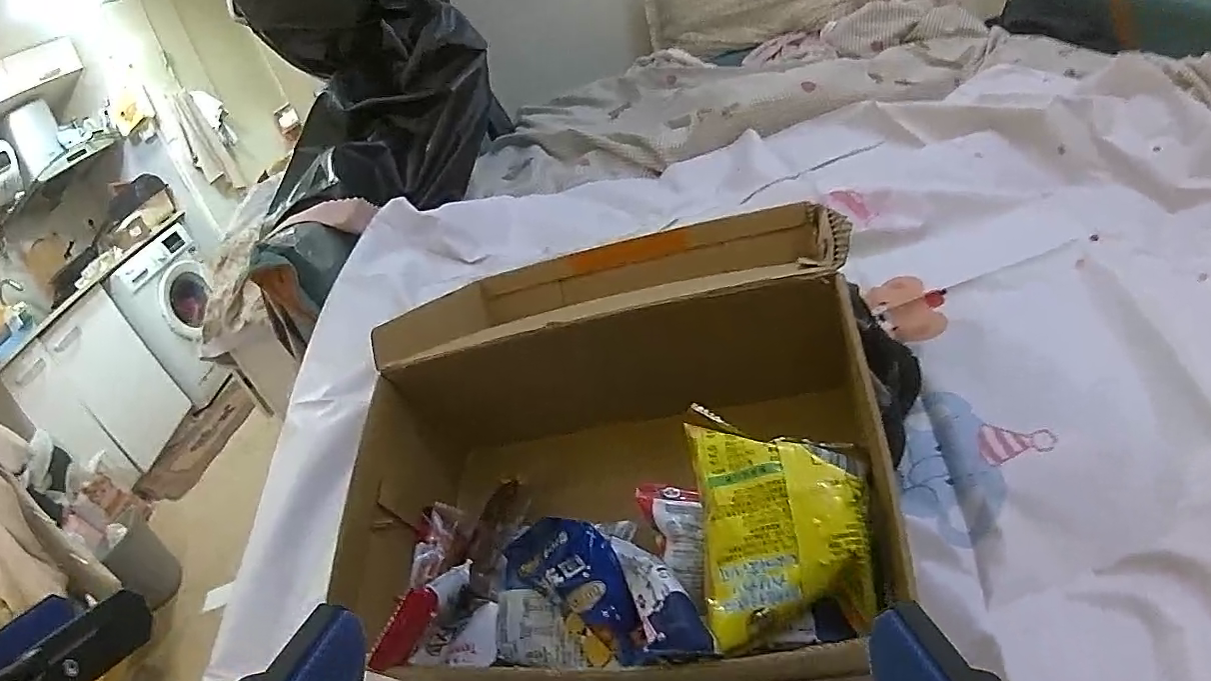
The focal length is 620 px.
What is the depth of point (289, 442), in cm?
54.1
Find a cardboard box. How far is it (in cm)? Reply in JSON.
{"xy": [561, 375], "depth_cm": 36.7}
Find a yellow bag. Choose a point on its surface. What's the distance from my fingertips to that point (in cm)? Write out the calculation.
Where the fingertips would meet: pixel (621, 603), depth ≈ 12.9 cm
Yellow bag: pixel (782, 515), depth ≈ 23.4 cm
Ahead = object depth - fingertip depth = 23.4 - 12.9 = 10.5 cm
Right of the fingertips ≈ 6.4 cm
Down from the fingertips ≈ -0.5 cm
Total distance = sqrt(ahead^2 + right^2 + down^2) = sqrt(10.5^2 + 6.4^2 + (-0.5)^2) = 12.3 cm
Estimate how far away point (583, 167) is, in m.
0.970
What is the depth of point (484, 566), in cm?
33.3
